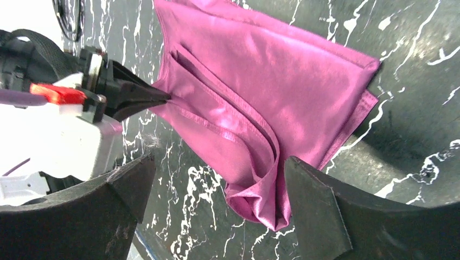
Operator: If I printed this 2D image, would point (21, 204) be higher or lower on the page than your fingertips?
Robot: In the 2D image, point (21, 204) appears lower than the fingertips.
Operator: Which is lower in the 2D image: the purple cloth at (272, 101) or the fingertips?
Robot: The fingertips are lower in the 2D image.
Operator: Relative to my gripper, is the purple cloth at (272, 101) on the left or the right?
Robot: It's right for the purple cloth at (272, 101).
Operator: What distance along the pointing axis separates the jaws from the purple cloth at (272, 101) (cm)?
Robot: About 7.9 cm along the axis.
